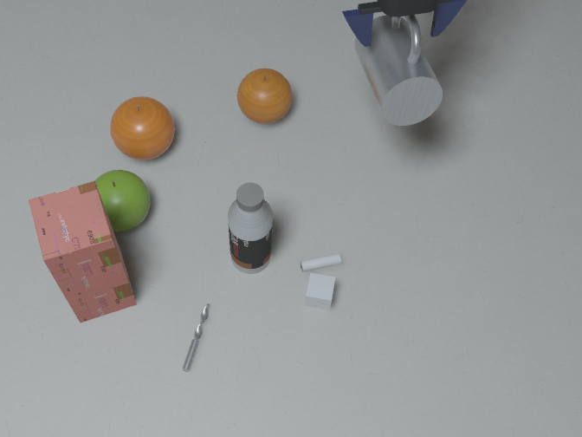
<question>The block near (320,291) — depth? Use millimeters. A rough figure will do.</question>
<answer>~895 mm</answer>
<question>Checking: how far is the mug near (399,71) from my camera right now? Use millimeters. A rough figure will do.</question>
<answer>~784 mm</answer>
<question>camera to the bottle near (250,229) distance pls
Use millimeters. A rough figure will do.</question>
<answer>~837 mm</answer>
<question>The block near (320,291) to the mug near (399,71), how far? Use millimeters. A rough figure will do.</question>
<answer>~277 mm</answer>
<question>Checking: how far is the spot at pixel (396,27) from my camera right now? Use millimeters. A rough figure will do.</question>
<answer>~825 mm</answer>
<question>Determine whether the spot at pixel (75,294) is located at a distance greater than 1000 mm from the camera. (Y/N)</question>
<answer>N</answer>
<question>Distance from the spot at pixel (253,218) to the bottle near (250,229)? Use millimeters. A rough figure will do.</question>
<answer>~16 mm</answer>
